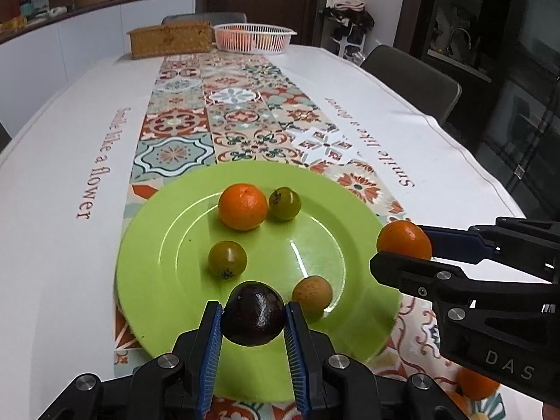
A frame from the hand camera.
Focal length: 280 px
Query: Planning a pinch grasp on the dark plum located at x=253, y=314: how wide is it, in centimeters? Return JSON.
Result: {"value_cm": 2.7}
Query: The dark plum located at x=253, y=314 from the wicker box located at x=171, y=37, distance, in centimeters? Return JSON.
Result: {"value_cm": 86.6}
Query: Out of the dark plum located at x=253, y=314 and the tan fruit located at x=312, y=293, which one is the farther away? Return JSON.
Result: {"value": "tan fruit"}
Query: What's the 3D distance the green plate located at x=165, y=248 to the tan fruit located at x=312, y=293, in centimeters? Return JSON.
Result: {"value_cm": 11.6}
